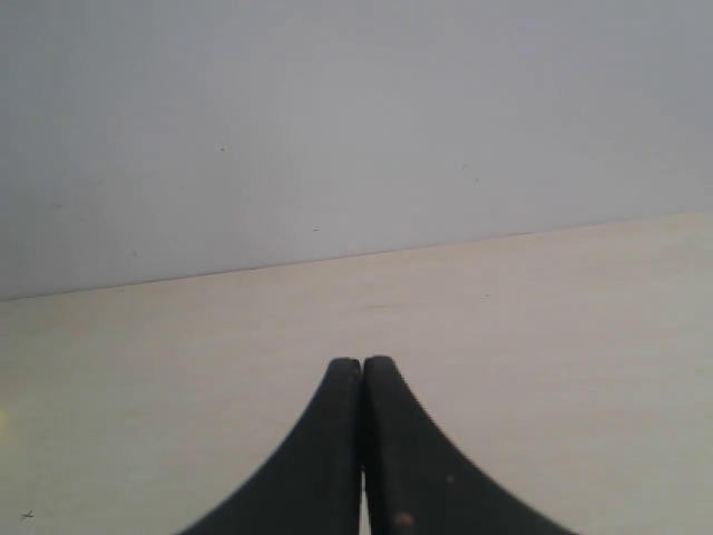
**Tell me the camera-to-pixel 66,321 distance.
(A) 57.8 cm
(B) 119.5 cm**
A

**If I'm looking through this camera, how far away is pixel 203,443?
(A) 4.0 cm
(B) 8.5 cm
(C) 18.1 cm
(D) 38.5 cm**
D

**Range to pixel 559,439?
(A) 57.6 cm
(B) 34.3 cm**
B

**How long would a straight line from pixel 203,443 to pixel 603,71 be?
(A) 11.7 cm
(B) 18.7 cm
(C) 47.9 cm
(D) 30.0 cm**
C

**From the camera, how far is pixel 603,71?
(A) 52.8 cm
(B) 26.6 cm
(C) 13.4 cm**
A

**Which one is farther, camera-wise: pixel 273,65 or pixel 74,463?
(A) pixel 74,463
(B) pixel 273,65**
B

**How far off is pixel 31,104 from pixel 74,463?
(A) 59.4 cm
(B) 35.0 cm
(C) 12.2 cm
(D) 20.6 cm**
B

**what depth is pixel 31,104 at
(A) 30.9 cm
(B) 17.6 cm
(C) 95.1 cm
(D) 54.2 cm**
D

